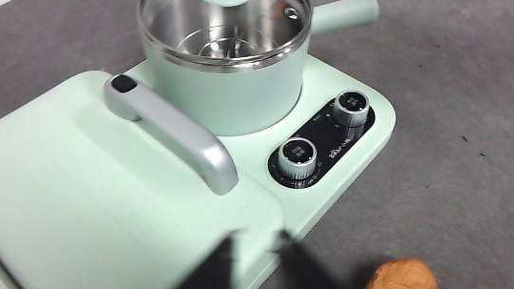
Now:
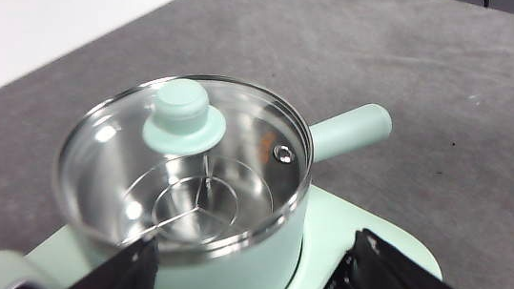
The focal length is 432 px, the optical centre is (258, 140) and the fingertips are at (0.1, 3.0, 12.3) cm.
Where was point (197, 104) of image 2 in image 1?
out of view
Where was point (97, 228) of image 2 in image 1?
[169, 45]
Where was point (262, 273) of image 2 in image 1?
[269, 95]
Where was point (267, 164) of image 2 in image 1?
[278, 29]
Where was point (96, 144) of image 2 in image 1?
out of view
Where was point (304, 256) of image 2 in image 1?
[300, 99]
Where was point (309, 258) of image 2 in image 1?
[304, 101]
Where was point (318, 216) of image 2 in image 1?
[314, 77]
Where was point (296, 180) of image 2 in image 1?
[297, 31]
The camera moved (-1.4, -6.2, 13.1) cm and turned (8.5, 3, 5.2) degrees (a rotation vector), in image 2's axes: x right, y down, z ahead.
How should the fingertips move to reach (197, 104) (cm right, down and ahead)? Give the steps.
Match in image 1: out of view, so can't triangulate
Depth by eye ≈ 24.4 cm
Right of the camera = (x − centre x) × depth / focal length = (197 − 258) × 24.4 / 432 = -3.4 cm
Down from the camera = (y − centre y) × depth / focal length = (104 − 140) × 24.4 / 432 = -2.0 cm
Offset = (right, down, depth) − fingertips = (-3.4, -2.0, 24.4) − (0.1, 3.0, 12.3) = (-3.5, -5.0, 12.1) cm
Would closing now pinch that exact spot? no
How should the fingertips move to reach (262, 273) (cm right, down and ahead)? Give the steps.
Match in image 1: (269, 95)
Lens distortion: small
Without the rotation = (269, 95) rotated by (-8.5, -3, -5.2) degrees = (245, 159)
Parallax in y = 159 − 273 = -114 px
Pixels from centre = 159 − 140 = 19 px
Depth = (focal length × move down − pixels from centre × move ahead) / parallax = (432 × (-6.2) − 19 × 13.1) / (-114) = (-2678.4 − 248.9) / (-114) = -2927.3 / (-114) = 25.7 cm
Right of the camera = (x − centre x) × depth / focal length = (262 − 258) × 25.7 / 432 = 0.2 cm
Down from the camera = (y − centre y) × depth / focal length = (273 − 140) × 25.7 / 432 = 7.9 cm
Offset = (right, down, depth) − fingertips = (0.2, 7.9, 25.7) − (0.1, 3.0, 12.3) = (0.1, 4.9, 13.4) cm
Would closing now pinch that exact spot? no
